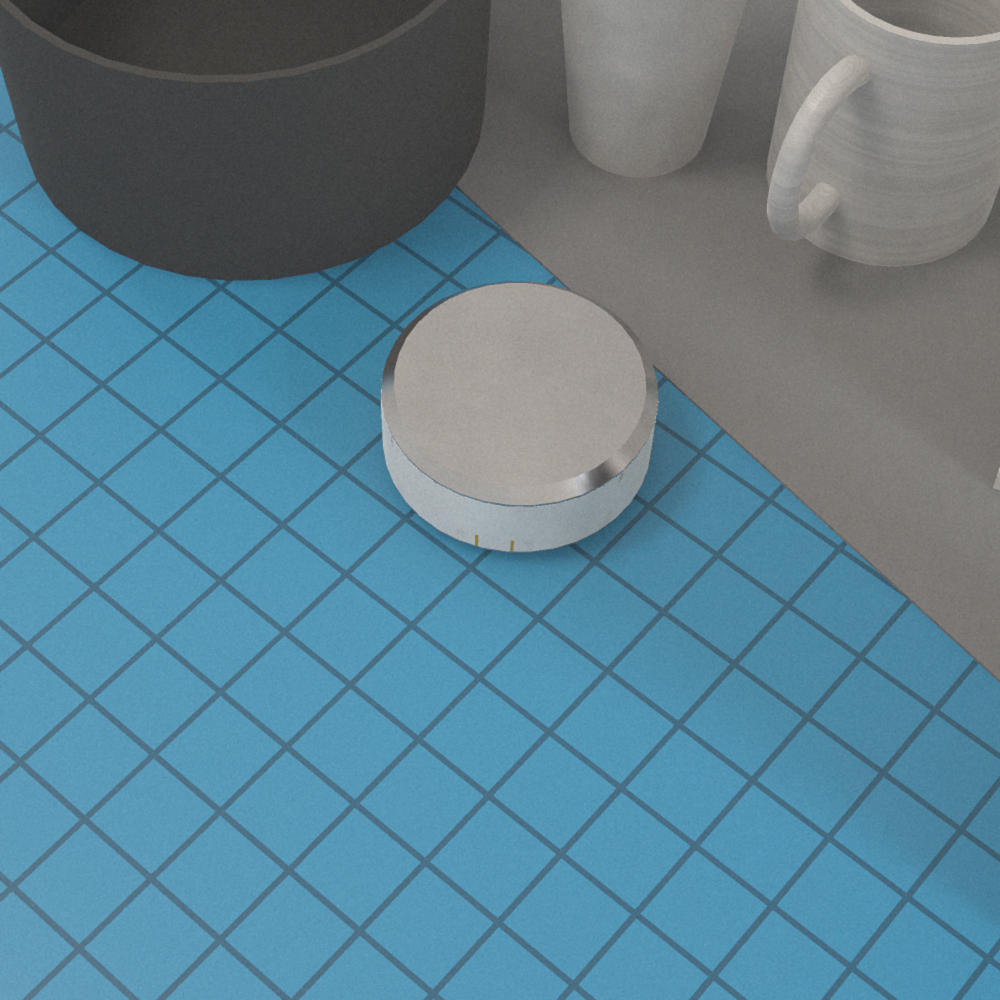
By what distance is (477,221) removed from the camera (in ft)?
2.280

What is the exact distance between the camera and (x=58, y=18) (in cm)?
73.2

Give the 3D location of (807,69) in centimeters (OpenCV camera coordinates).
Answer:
(9.8, -13.7, 64.3)

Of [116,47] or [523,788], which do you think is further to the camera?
[116,47]

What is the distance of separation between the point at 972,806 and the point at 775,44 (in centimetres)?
30.6

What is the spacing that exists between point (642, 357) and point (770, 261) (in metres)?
0.089

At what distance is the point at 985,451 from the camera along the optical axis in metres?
0.646

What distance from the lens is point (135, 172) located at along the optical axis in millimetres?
638

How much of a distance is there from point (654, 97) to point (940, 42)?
0.341 feet

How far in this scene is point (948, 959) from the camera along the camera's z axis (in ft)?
1.817

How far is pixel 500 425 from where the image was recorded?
1.986 ft

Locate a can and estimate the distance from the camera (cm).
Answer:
[518,416], 60.7 cm

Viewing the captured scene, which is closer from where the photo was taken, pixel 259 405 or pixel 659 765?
pixel 659 765

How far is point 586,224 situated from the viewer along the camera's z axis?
69.4 centimetres

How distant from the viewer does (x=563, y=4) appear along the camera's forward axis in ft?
2.169

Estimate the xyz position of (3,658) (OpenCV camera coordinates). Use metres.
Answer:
(-0.147, 0.047, 0.598)

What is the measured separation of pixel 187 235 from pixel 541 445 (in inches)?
5.73

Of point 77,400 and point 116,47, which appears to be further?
point 116,47
